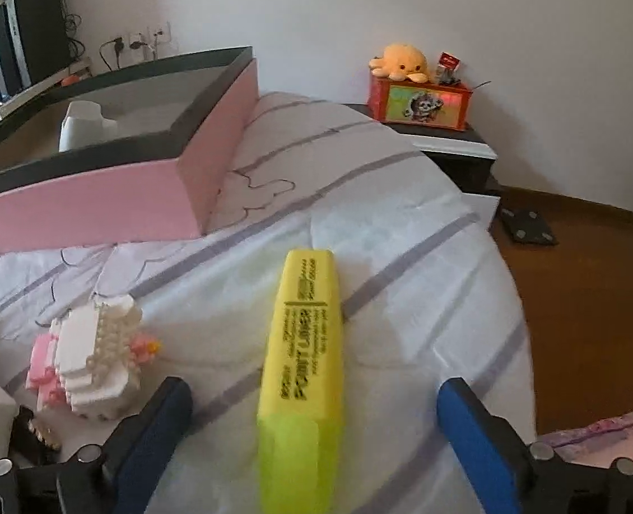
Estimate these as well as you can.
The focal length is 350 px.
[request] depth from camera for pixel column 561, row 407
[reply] I'd estimate 29.8 inches.
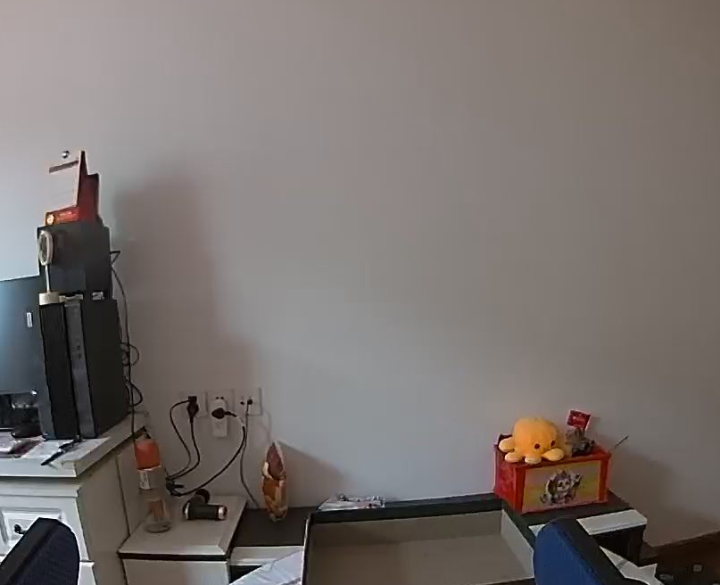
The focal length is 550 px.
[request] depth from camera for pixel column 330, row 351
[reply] I'd estimate 64.6 inches.
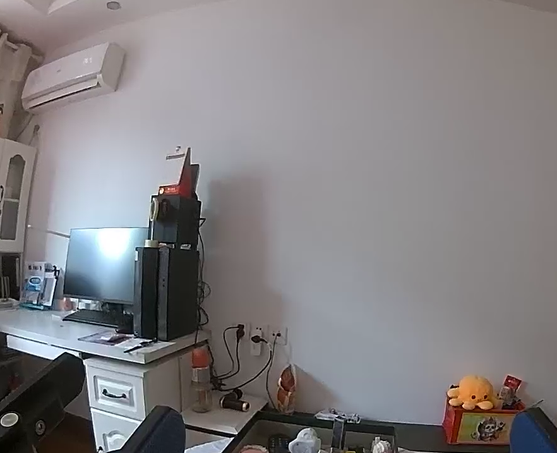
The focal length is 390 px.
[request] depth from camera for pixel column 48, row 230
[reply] I'd estimate 84.4 inches.
